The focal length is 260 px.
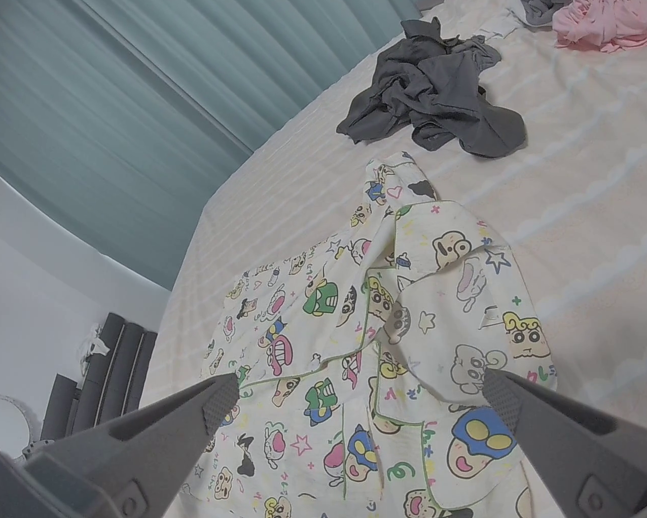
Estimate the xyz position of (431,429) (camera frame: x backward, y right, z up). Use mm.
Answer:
(-151, 71, -117)

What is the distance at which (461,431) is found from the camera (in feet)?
0.435

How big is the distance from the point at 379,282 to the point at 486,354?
0.128m

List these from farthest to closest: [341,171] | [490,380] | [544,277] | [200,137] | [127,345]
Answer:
[127,345], [200,137], [341,171], [544,277], [490,380]

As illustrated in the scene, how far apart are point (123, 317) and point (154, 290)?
16.34 inches

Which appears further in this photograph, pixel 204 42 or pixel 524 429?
pixel 204 42

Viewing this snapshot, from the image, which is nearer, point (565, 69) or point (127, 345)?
point (565, 69)

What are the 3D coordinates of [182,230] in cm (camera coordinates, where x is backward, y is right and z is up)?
(-195.5, -111.6, 21.7)

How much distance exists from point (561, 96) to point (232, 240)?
80.8 cm

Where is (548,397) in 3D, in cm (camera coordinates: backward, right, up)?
(-5.4, 6.3, -4.1)

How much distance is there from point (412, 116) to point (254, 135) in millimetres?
1330

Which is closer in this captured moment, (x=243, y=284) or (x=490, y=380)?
(x=490, y=380)

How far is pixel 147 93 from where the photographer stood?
1.214 metres

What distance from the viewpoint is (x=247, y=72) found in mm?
1226

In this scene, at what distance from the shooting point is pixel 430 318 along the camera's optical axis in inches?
8.86

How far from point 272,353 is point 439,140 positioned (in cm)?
38.6

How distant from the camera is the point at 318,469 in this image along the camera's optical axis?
223 millimetres

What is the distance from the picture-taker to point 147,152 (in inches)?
58.14

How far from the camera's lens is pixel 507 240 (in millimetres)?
217

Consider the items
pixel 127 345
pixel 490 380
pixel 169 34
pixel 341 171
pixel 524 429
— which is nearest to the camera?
pixel 524 429

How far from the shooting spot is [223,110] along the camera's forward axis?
1.365m

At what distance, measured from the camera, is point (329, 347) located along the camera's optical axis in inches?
11.61

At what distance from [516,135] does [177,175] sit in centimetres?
189.1
